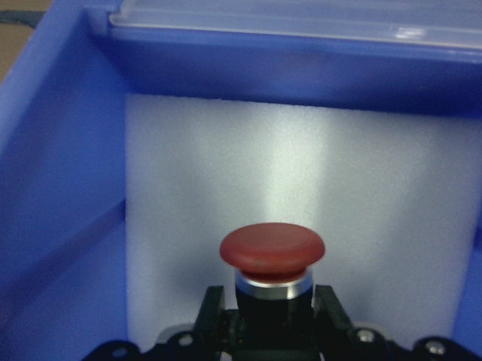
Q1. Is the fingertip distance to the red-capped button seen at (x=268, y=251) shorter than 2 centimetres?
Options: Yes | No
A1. No

